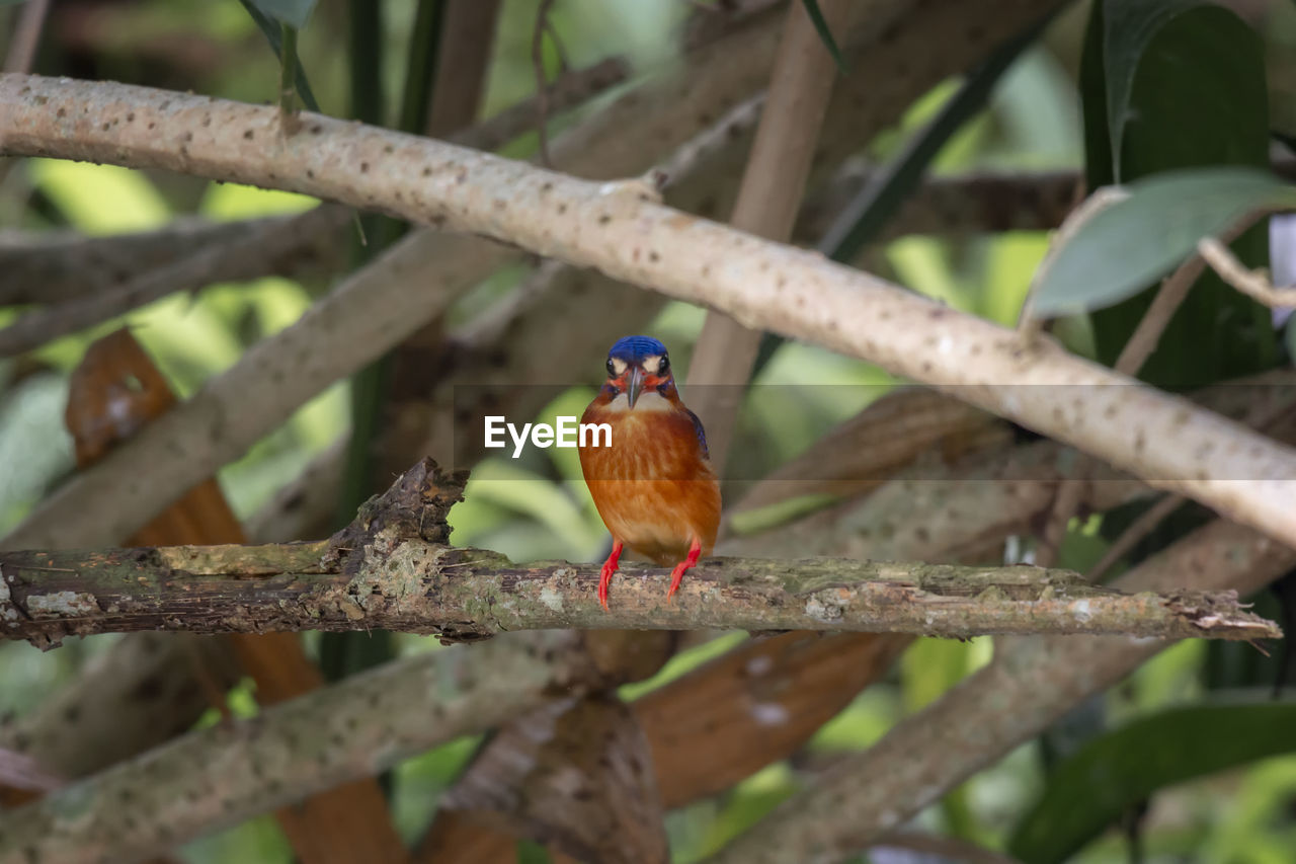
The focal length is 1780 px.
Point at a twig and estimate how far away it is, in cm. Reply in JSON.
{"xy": [1132, 369], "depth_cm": 77.9}
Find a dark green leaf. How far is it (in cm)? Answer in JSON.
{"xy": [910, 166], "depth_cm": 104.5}
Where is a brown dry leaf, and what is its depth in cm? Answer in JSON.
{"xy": [264, 656], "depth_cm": 102.8}
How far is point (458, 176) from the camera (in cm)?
69.4
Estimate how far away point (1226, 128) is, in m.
0.893
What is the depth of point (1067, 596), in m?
0.590
